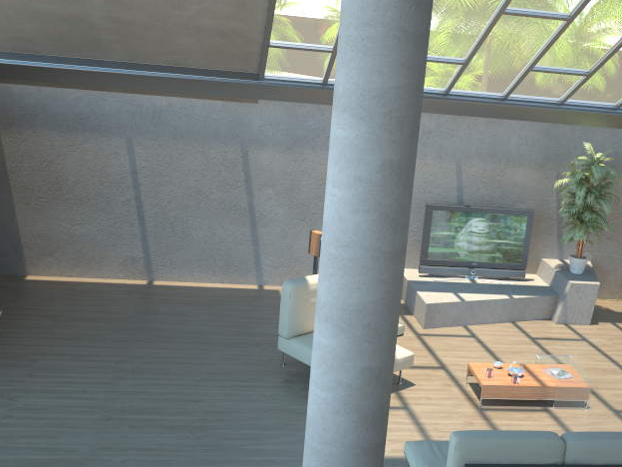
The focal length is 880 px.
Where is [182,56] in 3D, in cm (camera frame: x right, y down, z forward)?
(-147, -204, 1035)

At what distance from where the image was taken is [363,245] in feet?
12.3

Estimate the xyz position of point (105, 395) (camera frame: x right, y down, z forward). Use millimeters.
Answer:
(-2013, 1592, 8887)

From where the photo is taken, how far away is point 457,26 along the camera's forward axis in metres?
9.26

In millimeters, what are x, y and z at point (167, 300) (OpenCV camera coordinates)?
(-1858, 879, 11743)

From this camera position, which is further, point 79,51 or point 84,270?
point 84,270

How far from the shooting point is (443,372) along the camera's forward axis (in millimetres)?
10005

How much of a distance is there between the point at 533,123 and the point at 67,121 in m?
6.37

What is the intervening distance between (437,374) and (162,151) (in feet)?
15.9

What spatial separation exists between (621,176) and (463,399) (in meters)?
4.49

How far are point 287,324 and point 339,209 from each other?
5.94 m

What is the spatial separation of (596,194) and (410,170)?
8959mm

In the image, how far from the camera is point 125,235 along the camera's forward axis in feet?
40.4

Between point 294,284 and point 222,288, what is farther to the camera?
point 222,288

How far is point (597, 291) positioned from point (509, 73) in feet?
11.4

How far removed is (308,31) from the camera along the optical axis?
31.2 feet

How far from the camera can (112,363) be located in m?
9.65

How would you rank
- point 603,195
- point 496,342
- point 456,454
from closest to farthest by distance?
point 456,454 → point 496,342 → point 603,195

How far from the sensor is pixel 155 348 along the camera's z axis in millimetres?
10138

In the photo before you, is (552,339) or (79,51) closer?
(79,51)

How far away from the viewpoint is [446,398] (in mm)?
9322

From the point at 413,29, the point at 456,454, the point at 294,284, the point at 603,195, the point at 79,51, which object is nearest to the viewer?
the point at 413,29

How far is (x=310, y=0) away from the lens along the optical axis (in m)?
8.87
